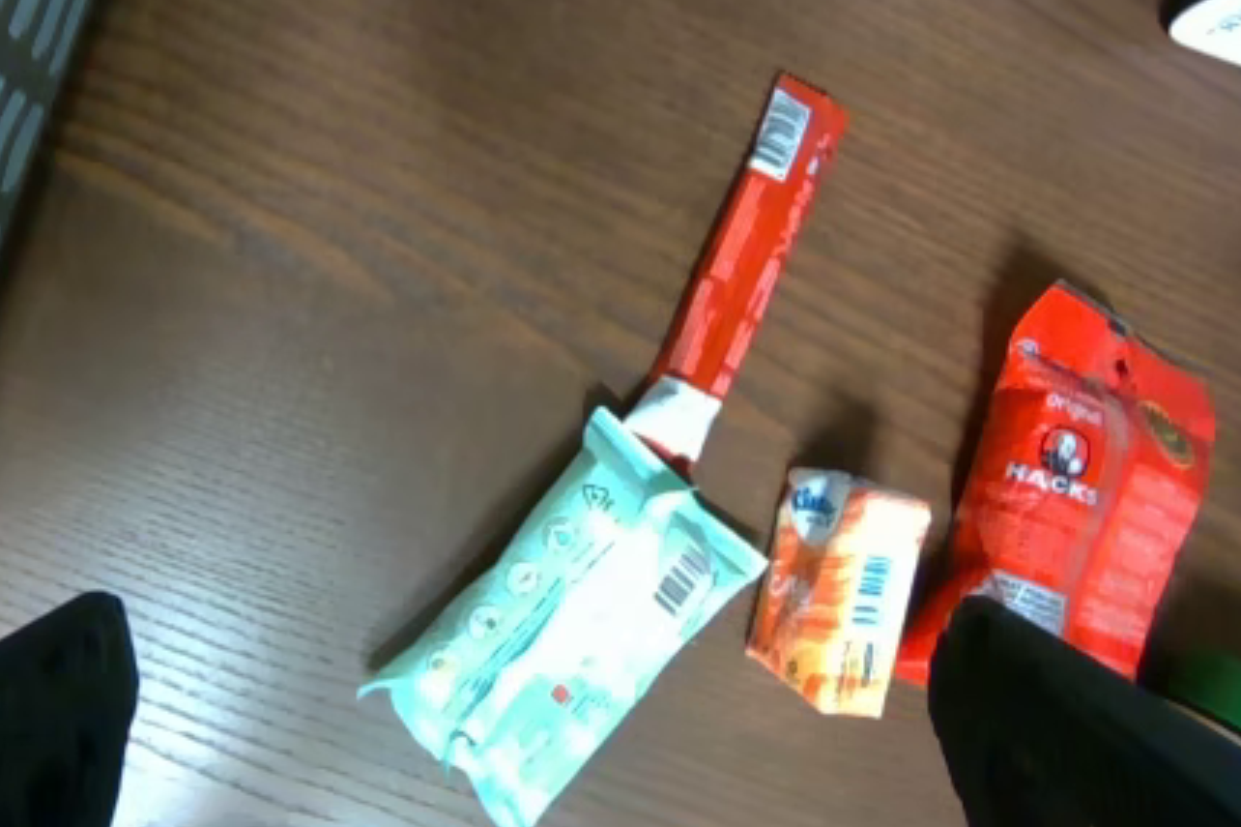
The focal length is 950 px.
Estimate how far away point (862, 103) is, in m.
0.364
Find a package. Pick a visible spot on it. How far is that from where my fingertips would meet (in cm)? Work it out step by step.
Where the fingertips would meet: pixel (516, 647), depth ≈ 9.5 cm
Package: pixel (1088, 471), depth ≈ 33.2 cm
Forward = object depth - fingertip depth = 33.2 - 9.5 = 23.7 cm
Right of the fingertips ≈ 20.1 cm
Down from the fingertips ≈ 2.2 cm
Distance = √(forward² + right² + down²) = √(23.7² + 20.1² + 2.2²) = 31.2 cm
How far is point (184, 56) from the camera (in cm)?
32.5
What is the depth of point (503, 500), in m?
0.342
